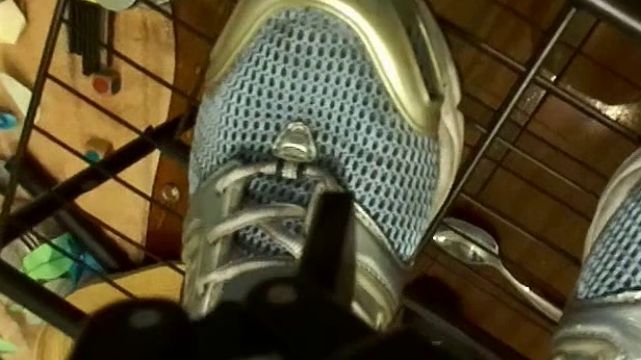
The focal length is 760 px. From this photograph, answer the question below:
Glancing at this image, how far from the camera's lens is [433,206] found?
270 millimetres

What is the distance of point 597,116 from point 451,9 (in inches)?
5.61

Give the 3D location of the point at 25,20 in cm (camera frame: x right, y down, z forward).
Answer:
(-26.8, -14.8, 73.2)

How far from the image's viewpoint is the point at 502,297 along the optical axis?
681 millimetres

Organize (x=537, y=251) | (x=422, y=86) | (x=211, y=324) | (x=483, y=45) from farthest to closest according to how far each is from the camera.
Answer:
(x=537, y=251)
(x=483, y=45)
(x=422, y=86)
(x=211, y=324)

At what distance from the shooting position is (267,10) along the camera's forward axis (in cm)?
24.4

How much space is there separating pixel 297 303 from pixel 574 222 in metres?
0.56

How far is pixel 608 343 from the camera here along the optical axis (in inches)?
9.05

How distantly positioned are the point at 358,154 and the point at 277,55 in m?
0.04

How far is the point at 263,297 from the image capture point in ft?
0.38

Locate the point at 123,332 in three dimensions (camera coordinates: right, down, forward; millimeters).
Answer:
(-26, 20, 109)

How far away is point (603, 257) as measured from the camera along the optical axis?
243 millimetres

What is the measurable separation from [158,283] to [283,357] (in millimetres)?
692

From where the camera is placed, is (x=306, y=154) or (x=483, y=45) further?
(x=483, y=45)

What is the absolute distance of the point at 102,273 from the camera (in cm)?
82.1

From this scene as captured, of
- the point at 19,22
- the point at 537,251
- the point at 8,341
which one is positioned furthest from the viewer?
the point at 8,341

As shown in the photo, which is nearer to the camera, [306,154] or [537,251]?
[306,154]

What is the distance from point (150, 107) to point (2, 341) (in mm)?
318

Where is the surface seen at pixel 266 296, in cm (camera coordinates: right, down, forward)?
(-0.8, 1.7, 11.7)

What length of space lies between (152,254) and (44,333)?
14.5 centimetres

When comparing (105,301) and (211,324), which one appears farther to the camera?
(105,301)

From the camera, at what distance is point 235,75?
25.9 centimetres

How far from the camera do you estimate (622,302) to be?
9.04 inches
